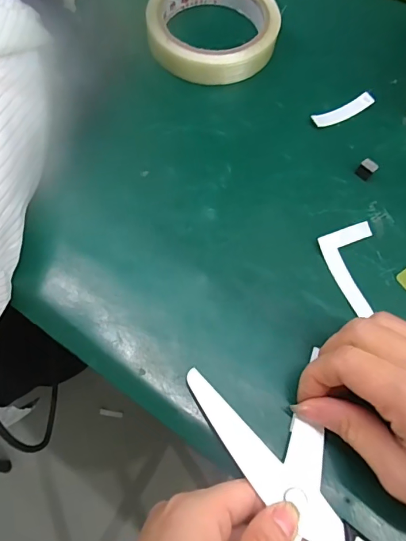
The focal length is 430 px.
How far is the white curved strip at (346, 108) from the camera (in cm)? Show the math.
Opposite edges: (314, 124), (373, 98)
Physical size: about 4.6 cm
Apparent size = sqrt((373 - 314)^2 + (124 - 98)^2) = 64 px
Depth = focal length * physical size / apparent size = 430 * 4.6 / 64 = 30.9 cm
